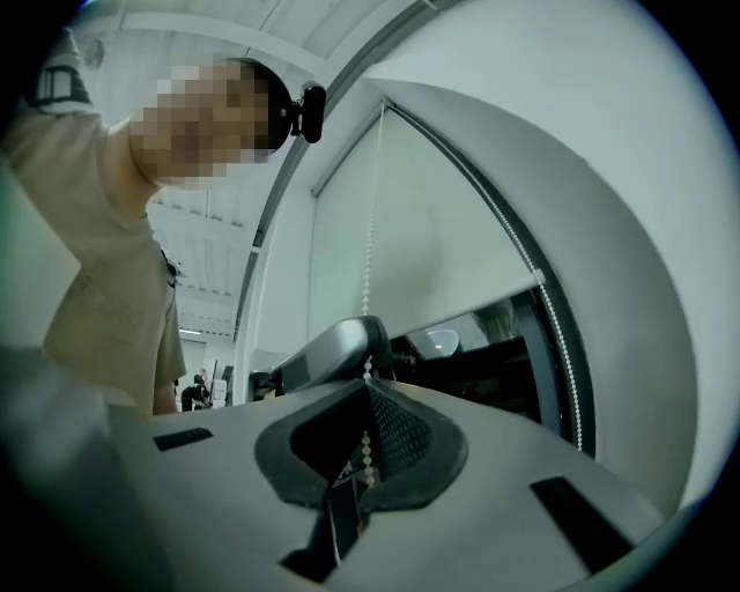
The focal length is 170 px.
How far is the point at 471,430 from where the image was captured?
0.047 m

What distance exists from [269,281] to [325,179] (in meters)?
0.843

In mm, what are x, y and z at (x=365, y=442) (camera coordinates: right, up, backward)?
(-2, -96, -92)

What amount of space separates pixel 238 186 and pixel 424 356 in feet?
6.717

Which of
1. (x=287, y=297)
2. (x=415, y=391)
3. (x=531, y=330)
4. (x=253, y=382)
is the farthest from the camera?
(x=287, y=297)

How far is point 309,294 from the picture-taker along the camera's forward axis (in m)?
0.848

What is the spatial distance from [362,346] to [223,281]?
118.82 inches

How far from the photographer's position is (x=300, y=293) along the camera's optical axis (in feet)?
2.686

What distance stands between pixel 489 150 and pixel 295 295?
0.882m

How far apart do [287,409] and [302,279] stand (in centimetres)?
86.1

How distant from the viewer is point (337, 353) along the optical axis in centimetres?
9.0

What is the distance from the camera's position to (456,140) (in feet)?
1.237

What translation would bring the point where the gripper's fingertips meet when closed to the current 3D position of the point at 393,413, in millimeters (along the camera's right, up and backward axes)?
(19, -5, 33)

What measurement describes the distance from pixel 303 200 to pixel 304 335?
93.5 centimetres

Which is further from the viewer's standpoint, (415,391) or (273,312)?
(273,312)

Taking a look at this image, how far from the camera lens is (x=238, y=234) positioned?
1579 millimetres

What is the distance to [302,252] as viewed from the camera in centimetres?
92.8

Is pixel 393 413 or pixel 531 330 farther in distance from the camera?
pixel 531 330

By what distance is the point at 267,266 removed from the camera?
75.7 centimetres

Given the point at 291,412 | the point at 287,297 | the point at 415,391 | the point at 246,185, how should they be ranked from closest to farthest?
the point at 291,412, the point at 415,391, the point at 287,297, the point at 246,185

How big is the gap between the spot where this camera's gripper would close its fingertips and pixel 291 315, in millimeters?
725

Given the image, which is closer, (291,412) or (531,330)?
(291,412)

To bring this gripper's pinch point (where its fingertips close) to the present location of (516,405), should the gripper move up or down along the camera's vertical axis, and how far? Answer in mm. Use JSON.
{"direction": "down", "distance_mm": 376}

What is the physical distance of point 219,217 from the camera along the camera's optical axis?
4.518 ft

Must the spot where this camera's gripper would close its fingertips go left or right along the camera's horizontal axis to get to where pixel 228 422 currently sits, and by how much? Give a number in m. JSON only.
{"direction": "left", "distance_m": 0.045}

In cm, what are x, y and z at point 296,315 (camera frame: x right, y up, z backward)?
(-33.1, -10.6, -75.9)

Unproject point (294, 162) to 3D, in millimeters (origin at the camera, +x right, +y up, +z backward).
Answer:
(-565, 973, -1082)
